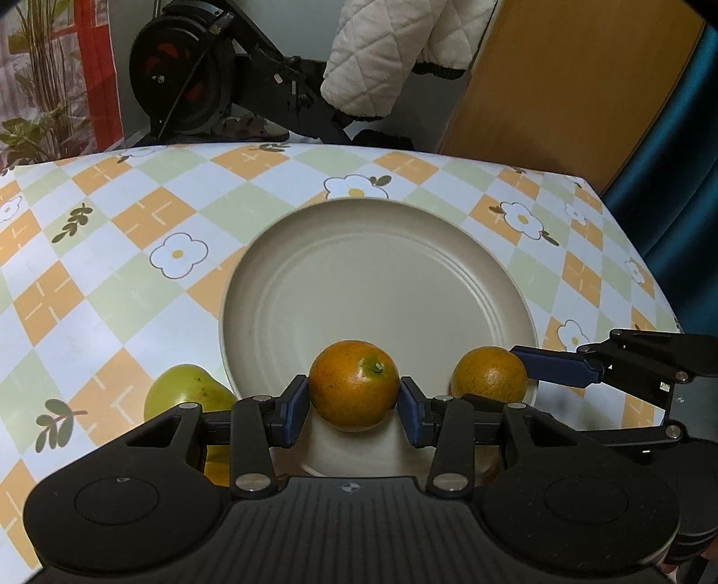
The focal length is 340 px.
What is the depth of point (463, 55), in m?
0.513
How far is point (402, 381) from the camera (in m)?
0.147
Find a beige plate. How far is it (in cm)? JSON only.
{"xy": [387, 274], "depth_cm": 23.1}
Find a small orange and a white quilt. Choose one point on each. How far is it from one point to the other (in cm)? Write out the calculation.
Small orange: pixel (352, 376), depth ≈ 13.9 cm
White quilt: pixel (380, 39), depth ≈ 47.9 cm
Difference in the image plane ≈ 52.4 cm
Depth difference = 47.9 - 13.9 = 34.0 cm
Distance = √(difference in the image plane² + depth difference²) = √(52.4² + 34.0²) = 62.5 cm
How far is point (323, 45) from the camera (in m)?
0.895
